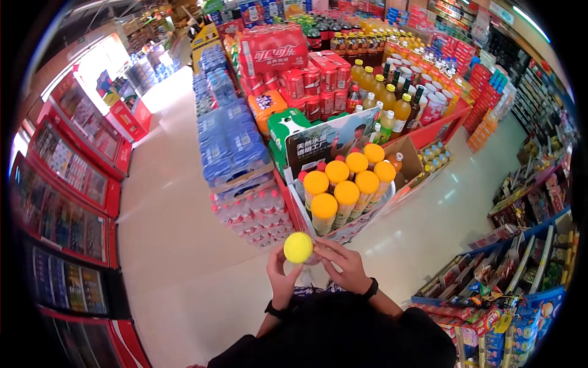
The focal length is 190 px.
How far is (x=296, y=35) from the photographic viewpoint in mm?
486

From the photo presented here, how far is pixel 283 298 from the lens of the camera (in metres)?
0.376

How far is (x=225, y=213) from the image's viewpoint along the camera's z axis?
870mm

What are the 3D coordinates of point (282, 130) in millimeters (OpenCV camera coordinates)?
(-54, -187, 628)

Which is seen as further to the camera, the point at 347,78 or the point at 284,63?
the point at 347,78

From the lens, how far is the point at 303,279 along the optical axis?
1366 millimetres

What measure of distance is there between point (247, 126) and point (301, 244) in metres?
0.540

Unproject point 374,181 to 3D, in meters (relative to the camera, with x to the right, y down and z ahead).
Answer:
(0.206, -0.009, 0.480)

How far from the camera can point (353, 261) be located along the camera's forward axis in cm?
35.8

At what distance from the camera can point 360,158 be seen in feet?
1.686

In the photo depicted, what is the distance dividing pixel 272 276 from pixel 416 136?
3.820ft

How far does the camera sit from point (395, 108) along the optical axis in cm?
70.9

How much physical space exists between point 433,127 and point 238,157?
1272 millimetres

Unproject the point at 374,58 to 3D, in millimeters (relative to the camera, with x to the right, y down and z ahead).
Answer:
(569, -948, 1094)

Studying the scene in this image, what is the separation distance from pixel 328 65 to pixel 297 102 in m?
0.196

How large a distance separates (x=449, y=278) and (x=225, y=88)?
2268 mm

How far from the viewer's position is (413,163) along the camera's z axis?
31.41 inches

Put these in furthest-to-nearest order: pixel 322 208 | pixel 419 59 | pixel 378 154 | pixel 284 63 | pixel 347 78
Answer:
pixel 419 59
pixel 347 78
pixel 284 63
pixel 378 154
pixel 322 208

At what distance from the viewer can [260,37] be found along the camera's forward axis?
0.484 m

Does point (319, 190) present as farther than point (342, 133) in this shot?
No

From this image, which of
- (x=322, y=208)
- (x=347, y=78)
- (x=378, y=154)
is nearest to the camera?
(x=322, y=208)

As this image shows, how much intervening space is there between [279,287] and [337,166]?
34.3cm

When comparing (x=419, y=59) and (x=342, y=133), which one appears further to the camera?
(x=419, y=59)
